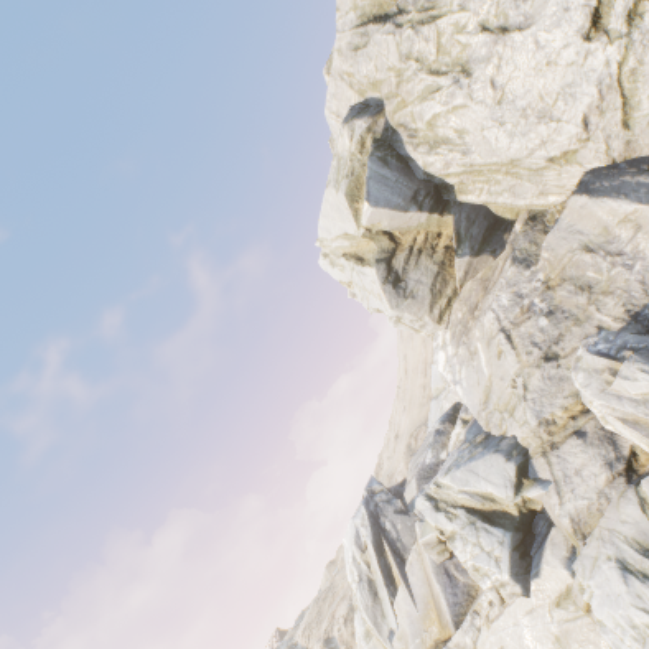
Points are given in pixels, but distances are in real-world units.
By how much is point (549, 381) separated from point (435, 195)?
9081 millimetres

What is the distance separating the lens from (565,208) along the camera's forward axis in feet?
57.2

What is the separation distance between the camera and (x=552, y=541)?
1520 cm

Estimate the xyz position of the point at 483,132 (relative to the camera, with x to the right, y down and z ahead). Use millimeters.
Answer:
(5169, -6088, 18605)

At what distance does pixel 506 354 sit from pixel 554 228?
428cm

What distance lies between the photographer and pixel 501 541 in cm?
1599

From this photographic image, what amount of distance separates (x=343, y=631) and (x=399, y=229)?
26225 mm

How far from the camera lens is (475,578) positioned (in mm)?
17404

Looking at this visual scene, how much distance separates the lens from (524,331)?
18.1 m

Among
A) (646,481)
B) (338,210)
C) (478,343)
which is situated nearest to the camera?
(646,481)

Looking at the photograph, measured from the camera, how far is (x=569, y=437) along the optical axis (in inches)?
607

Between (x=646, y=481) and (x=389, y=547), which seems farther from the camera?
(x=389, y=547)

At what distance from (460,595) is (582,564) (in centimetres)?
582

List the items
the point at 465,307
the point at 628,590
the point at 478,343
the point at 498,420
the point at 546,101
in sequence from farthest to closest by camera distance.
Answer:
the point at 465,307 > the point at 478,343 > the point at 498,420 > the point at 546,101 > the point at 628,590

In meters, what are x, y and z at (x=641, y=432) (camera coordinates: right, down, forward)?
(7.58, 2.67, 12.76)

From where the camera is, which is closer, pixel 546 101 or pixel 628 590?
pixel 628 590

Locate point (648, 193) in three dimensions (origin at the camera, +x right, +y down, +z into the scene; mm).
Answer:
(8662, -3356, 15242)

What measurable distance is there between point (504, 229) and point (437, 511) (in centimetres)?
1092

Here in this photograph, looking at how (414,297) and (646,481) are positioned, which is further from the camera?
(414,297)

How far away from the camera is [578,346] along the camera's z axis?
1604cm

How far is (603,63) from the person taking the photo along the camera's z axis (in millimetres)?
15447

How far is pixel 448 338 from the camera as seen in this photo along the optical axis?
23.8 m

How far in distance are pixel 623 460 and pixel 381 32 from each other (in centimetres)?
1648
